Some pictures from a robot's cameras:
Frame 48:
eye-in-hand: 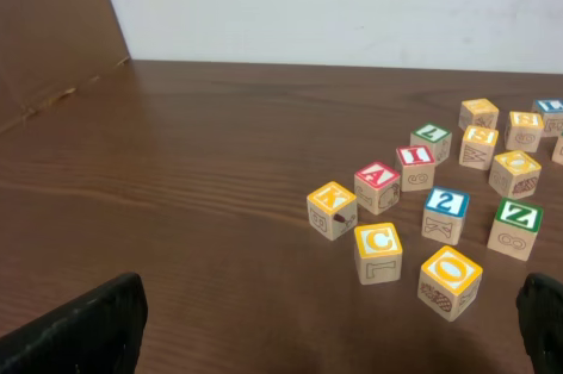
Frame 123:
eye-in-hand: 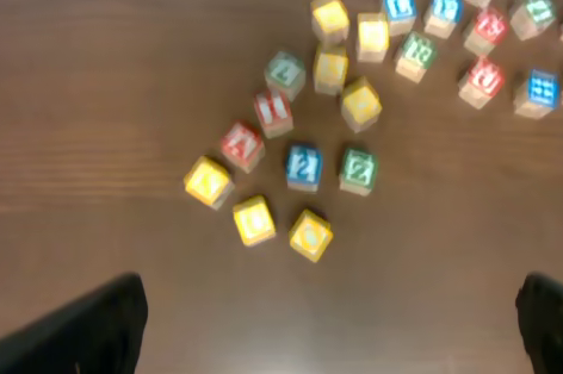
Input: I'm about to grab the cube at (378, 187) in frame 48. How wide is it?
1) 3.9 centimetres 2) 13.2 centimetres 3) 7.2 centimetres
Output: 1) 3.9 centimetres
